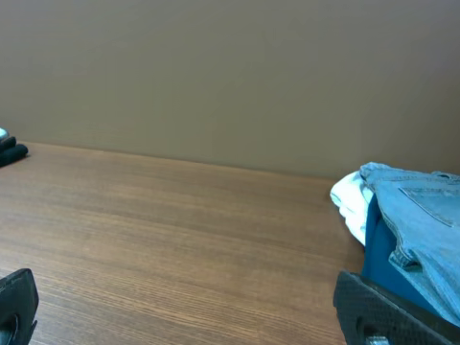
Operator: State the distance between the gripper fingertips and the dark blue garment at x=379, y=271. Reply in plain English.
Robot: The dark blue garment at x=379, y=271 is located 0.336 metres from the end effector's fingertips.
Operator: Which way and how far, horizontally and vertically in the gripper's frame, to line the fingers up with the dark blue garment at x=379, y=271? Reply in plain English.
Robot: The alignment correction needed for the dark blue garment at x=379, y=271 in the gripper's own frame is 0.208 metres to the right and 0.174 metres down.
